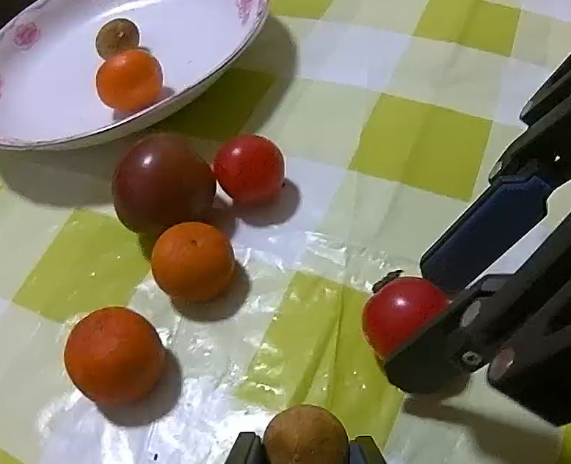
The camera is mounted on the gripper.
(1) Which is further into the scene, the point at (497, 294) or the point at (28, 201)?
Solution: The point at (28, 201).
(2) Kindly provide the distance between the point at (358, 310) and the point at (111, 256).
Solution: 4.2 inches.
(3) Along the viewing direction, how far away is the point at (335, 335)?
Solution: 7.5 inches.
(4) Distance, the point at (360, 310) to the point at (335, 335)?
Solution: 0.5 inches.
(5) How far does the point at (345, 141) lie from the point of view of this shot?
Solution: 9.8 inches.
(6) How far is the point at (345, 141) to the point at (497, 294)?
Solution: 5.5 inches.
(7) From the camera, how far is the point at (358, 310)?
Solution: 7.7 inches.
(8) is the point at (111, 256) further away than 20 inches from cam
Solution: No.
